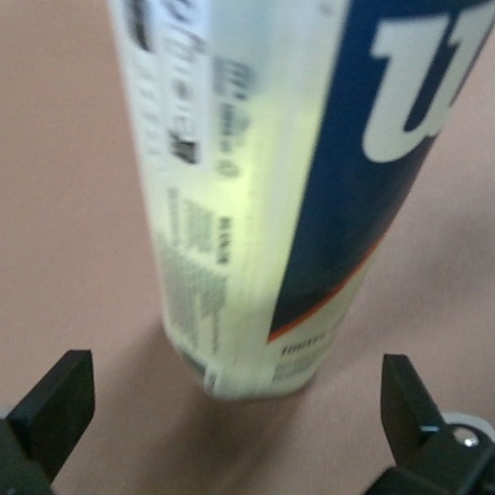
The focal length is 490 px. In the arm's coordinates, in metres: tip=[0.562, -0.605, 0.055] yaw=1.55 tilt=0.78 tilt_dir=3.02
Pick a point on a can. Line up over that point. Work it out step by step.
Can: pixel (277, 143)
Spot straight below the gripper: (232, 427)
Error right in the image ~ 0.002 m
Error up in the image ~ 0.008 m
Image right, in the arm's axes = (cos(yaw), sin(yaw)) = (cos(1.55), sin(1.55)) = (0.021, 1.000)
Image up, in the arm's axes = (-sin(yaw), cos(yaw)) = (-1.000, 0.021)
Move = error right * image right + error up * image up = 0.002 * (0.021, 1.000) + 0.008 * (-1.000, 0.021) = (-0.008, 0.002) m
New position = tip + move = (0.562, -0.605) + (-0.008, 0.002) = (0.554, -0.603) m
Length of the move = sqrt((-0.008)**2 + 0.002**2) = 0.008 m
Lined up to begin with (within 0.02 m)? 0.008 < 0.02, so yes
